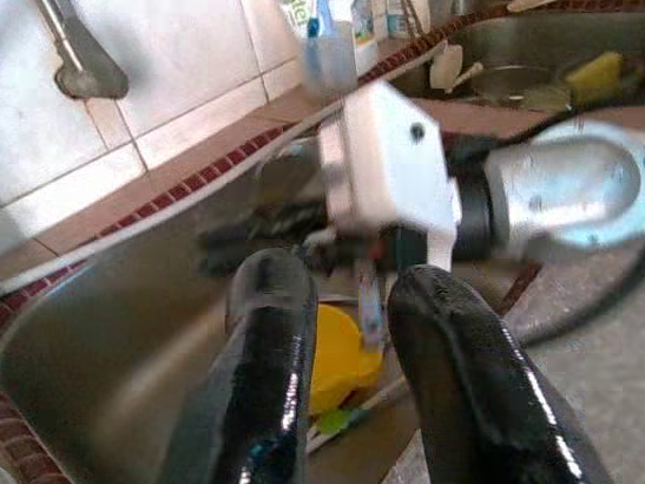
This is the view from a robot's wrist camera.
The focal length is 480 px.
Operator: what depth is the surface at <251, 105> at
(in millimeters) A rough figure will do. Just the number.
Robot: 618
Operator: Estimate the extra distance from the camera to the surface at <363, 71> compared with the surface at <17, 386>. (in millimeters) A rough figure will do. Just the number.
Robot: 297
Operator: Which is the closer of the two, the surface at <625, 5> or the surface at <188, 24>?
Robot: surface at <188, 24>
Operator: Check the photo: how much farther is the surface at <524, 57> than the surface at <367, 71> (millimeters)? A rough figure will do. Just the number.
Robot: 133
